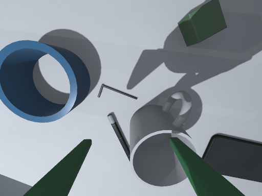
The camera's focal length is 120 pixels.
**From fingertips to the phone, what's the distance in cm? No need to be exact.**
22 centimeters

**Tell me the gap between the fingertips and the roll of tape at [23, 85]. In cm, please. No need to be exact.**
16 centimeters

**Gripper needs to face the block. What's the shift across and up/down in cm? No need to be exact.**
Right 8 centimeters; up 11 centimeters

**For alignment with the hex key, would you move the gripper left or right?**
Left

